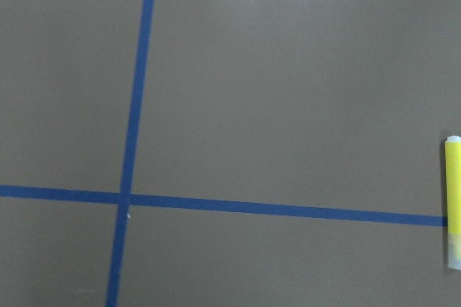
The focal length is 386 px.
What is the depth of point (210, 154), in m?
0.369
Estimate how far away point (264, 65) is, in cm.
38.3
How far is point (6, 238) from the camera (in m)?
0.337
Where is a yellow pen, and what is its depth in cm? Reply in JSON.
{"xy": [453, 202], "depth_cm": 40.2}
